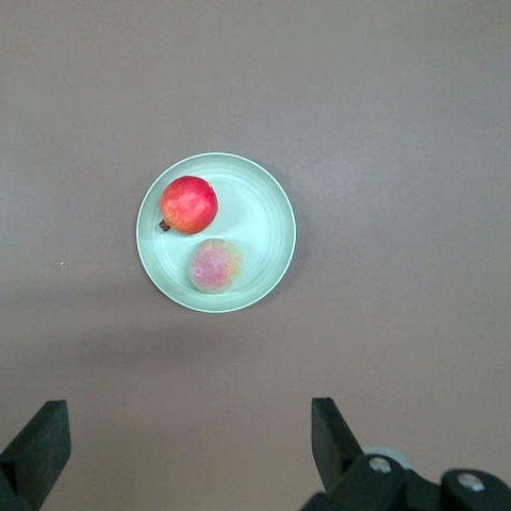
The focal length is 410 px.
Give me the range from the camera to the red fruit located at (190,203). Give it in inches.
21.1 inches
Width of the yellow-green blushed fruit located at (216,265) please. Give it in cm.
6.5 centimeters
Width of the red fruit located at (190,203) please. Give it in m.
0.076 meters
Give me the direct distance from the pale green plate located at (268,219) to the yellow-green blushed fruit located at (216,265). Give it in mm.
111 millimeters
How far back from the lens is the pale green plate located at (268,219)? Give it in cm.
59.7 centimeters
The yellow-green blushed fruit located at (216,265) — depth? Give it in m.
0.548 meters
